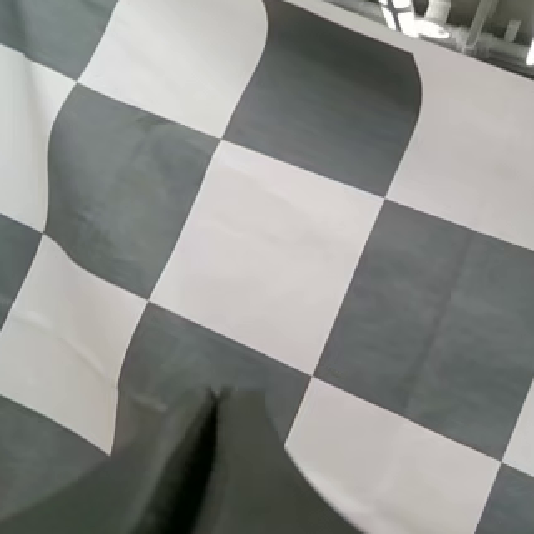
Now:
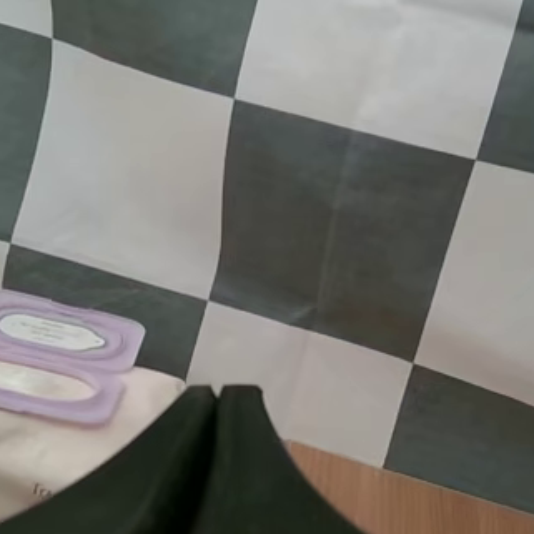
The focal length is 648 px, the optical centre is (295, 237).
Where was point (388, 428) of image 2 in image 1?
out of view
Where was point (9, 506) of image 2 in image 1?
out of view
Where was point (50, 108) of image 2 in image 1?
hidden
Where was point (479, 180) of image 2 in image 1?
out of view
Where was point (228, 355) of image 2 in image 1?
out of view
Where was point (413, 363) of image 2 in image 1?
out of view
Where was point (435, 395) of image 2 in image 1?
out of view
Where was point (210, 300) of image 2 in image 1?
out of view
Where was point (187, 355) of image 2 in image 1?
out of view
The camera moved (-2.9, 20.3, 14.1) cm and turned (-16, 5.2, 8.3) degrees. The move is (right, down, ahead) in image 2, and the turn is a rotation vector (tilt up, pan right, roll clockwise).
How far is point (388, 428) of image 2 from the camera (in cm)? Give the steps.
Same point in image 1: out of view, so can't triangulate
Depth: about 46.3 cm
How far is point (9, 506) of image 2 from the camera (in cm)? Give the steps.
Same point in image 1: out of view, so can't triangulate
Depth: about 29.1 cm
